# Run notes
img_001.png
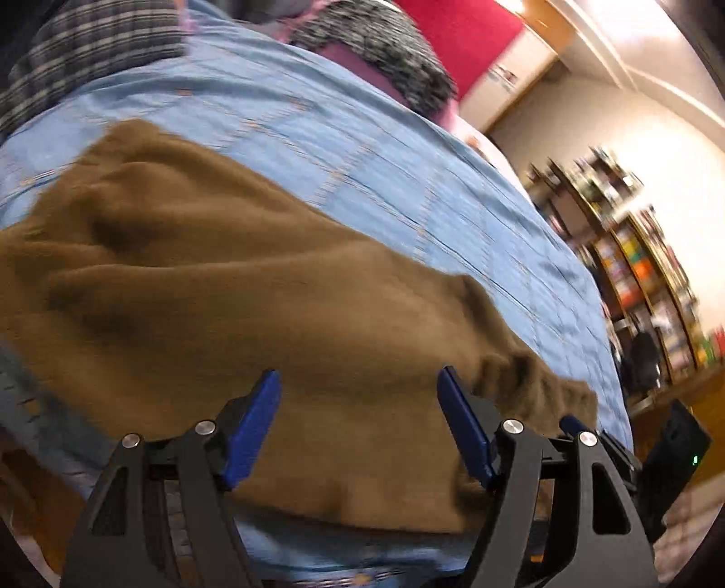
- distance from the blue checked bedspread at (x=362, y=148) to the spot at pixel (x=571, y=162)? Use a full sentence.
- Measured point to point, the blue checked bedspread at (x=362, y=148) and the spot at pixel (x=571, y=162) are 3903 mm apart.
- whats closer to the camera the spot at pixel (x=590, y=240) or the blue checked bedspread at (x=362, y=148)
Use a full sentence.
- From the camera's viewpoint, the closer of the spot at pixel (x=590, y=240) and the blue checked bedspread at (x=362, y=148) is the blue checked bedspread at (x=362, y=148).
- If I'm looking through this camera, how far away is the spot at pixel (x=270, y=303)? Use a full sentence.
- In camera coordinates, the spot at pixel (x=270, y=303) has a depth of 150 mm.
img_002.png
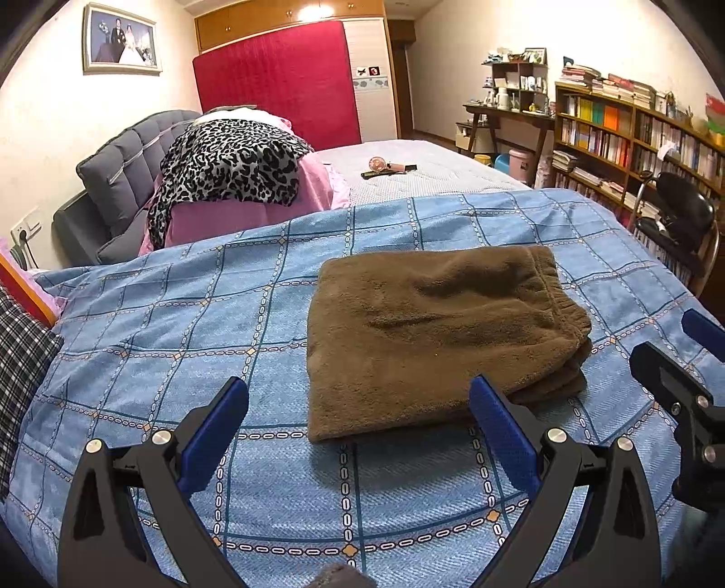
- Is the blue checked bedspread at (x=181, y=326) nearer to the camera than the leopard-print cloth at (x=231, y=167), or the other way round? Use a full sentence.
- Comparing how far the leopard-print cloth at (x=231, y=167) and the blue checked bedspread at (x=181, y=326) are from the camera, the nearer is the blue checked bedspread.
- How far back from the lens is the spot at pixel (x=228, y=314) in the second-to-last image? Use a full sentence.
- The distance between the lens and the spot at pixel (x=228, y=314) in the second-to-last image is 135 mm.
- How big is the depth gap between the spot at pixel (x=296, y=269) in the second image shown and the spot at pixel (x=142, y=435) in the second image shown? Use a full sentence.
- How much farther the spot at pixel (x=296, y=269) in the second image shown is than the spot at pixel (x=142, y=435) in the second image shown from the camera: 229 mm.
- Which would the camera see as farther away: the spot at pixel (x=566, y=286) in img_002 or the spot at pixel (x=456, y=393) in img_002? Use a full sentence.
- Comparing the spot at pixel (x=456, y=393) in img_002 and the spot at pixel (x=566, y=286) in img_002, the more distant object is the spot at pixel (x=566, y=286) in img_002.
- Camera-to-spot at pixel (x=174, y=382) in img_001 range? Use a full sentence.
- Relative to the camera, the spot at pixel (x=174, y=382) in img_001 sits at a depth of 115 mm.
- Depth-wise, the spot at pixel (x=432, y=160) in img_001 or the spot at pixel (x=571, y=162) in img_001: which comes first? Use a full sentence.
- Between the spot at pixel (x=571, y=162) in img_001 and the spot at pixel (x=432, y=160) in img_001, the nearer to the camera turns out to be the spot at pixel (x=432, y=160) in img_001.
